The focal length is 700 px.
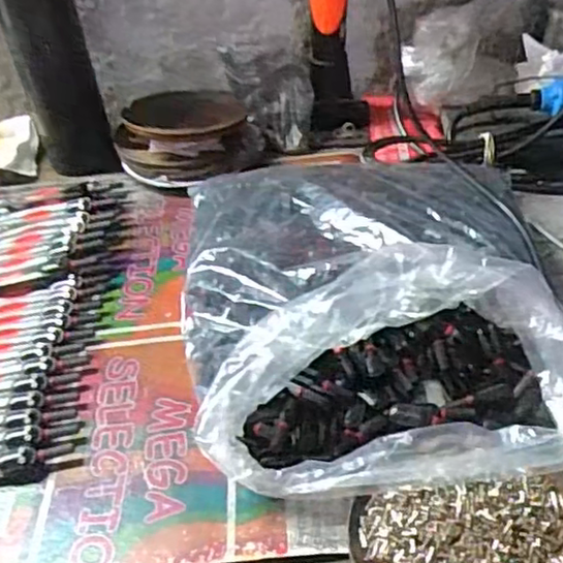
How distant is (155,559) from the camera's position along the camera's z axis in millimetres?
355

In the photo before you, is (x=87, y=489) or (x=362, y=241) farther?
(x=362, y=241)

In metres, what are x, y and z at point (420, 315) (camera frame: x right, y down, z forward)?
(0.083, 0.020, 0.412)

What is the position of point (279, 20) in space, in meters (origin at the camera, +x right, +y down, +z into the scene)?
(-0.001, -0.251, 0.687)

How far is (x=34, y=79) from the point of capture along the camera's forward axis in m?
0.637

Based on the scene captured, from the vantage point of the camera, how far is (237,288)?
1.567 ft

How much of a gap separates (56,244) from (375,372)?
10.76 inches

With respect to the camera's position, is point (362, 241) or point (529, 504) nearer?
point (529, 504)

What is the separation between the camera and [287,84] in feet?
2.239

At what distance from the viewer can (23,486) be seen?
1.315 ft

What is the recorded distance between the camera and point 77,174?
2.229 ft

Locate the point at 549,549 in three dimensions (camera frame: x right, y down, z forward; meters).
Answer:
(0.130, 0.130, 0.327)

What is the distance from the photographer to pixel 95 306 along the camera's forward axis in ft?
1.700

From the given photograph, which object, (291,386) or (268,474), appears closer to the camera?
(268,474)

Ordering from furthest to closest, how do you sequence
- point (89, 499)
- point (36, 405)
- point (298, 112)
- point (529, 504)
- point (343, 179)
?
1. point (298, 112)
2. point (343, 179)
3. point (36, 405)
4. point (89, 499)
5. point (529, 504)

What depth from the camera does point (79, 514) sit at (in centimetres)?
38.1

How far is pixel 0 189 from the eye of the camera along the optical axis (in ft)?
2.166

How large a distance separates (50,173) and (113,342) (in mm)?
278

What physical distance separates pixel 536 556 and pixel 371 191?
278 millimetres

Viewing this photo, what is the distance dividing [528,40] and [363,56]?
16.0 cm

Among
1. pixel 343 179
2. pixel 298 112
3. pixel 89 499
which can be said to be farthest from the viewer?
pixel 298 112

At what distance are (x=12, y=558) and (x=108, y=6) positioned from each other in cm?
50.5

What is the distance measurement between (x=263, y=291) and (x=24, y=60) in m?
0.335
